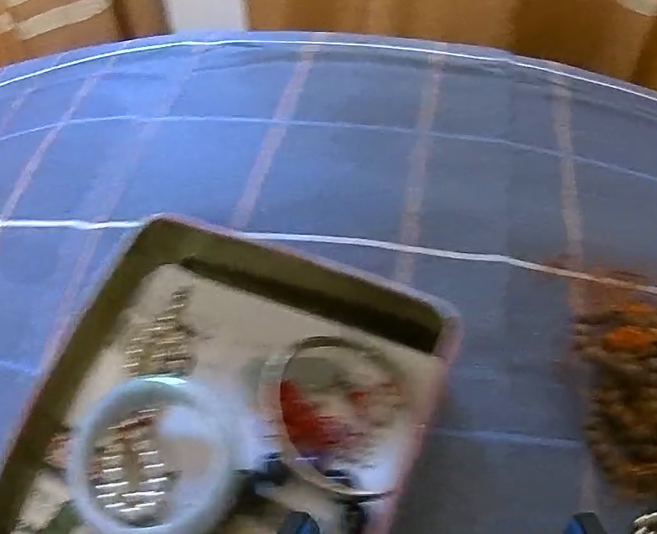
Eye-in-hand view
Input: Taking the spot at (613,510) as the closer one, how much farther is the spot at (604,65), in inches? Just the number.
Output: 18
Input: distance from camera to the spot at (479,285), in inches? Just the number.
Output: 10
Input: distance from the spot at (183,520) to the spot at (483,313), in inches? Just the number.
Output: 6
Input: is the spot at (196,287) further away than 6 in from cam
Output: yes
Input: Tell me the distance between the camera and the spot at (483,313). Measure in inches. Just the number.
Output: 9
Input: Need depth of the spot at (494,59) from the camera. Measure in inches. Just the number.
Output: 14
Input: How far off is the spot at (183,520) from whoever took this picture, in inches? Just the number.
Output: 6
